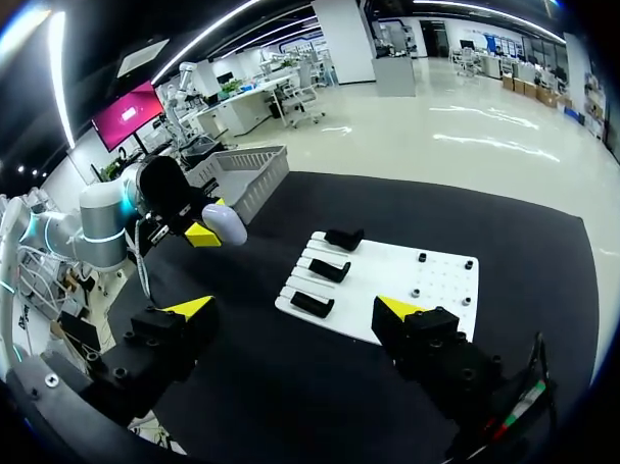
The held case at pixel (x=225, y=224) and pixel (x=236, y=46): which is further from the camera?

pixel (x=236, y=46)

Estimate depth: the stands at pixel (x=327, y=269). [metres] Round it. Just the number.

0.32

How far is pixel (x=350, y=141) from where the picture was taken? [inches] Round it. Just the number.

88

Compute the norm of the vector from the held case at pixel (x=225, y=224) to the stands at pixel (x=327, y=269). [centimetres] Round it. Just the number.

17

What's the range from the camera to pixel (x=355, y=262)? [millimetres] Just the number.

335

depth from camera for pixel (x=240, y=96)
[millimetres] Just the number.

2861

